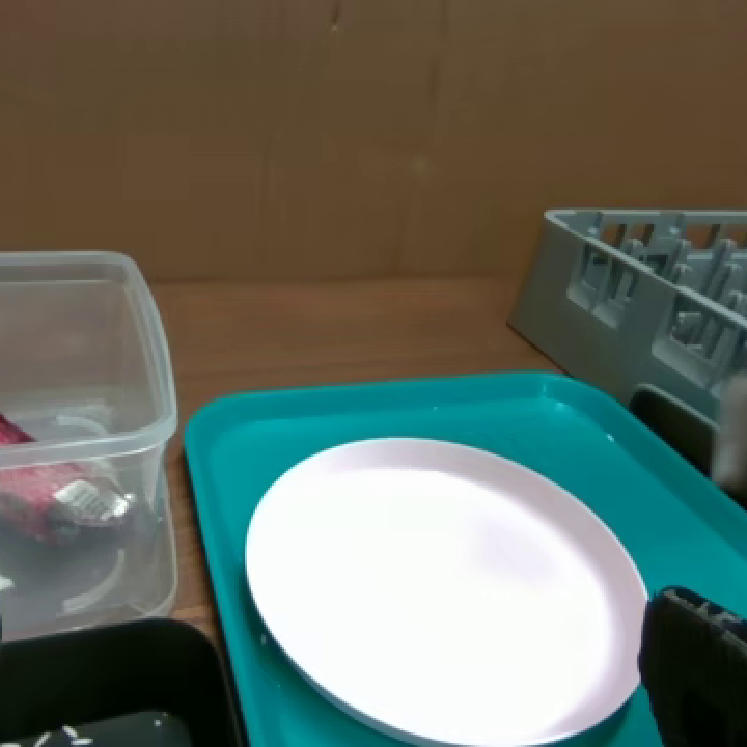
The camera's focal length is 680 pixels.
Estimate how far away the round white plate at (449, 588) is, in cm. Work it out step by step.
Physical span ~ 18.1 cm
Edges: (252, 591), (644, 591)
Span in pixels = 644 - 252 = 392 px
Distance = focal length * physical span / span in pixels = 680 * 18.1 / 392 = 31.4 cm
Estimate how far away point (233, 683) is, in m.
0.264
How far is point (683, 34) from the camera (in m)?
0.644
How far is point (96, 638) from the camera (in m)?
0.236
